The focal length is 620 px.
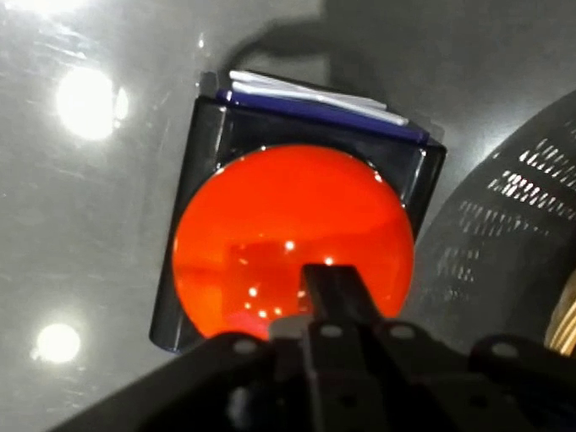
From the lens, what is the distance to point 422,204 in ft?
0.802

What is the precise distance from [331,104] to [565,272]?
18.4cm

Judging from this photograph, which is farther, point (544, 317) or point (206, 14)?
point (544, 317)

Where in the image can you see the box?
[264,135]

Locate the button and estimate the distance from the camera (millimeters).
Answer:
(285,201), 205 millimeters

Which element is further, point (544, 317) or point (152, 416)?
point (544, 317)

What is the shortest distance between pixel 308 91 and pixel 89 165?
121 mm

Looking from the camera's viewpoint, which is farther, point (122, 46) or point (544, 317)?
point (544, 317)

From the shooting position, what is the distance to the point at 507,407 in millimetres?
100

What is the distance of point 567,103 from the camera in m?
0.314

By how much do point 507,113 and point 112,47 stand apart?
19.0 cm

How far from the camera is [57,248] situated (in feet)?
1.016

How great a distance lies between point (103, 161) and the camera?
0.298 m

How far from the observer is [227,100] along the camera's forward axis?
222mm

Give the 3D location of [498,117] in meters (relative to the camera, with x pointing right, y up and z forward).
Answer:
(0.100, 0.047, 0.313)

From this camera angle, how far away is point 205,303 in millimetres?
208

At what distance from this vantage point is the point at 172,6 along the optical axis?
27.9 centimetres

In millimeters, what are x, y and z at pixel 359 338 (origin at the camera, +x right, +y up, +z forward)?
(14, -25, 128)
